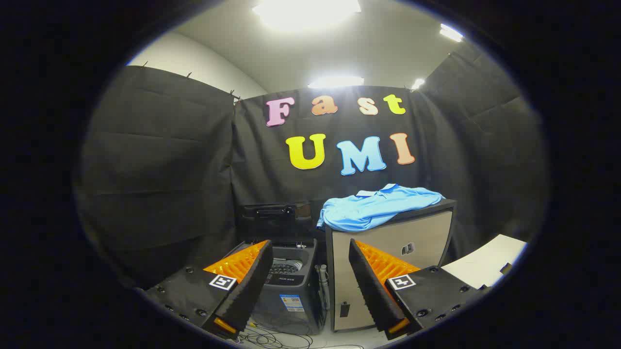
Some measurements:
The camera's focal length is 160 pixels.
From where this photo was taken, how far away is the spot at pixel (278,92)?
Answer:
1318 millimetres
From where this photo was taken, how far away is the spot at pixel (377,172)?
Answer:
1138 millimetres
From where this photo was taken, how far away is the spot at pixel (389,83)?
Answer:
2194 millimetres
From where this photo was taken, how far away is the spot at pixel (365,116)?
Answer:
1220 millimetres
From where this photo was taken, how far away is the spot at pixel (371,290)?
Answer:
74 millimetres
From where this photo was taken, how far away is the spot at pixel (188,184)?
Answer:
793 millimetres
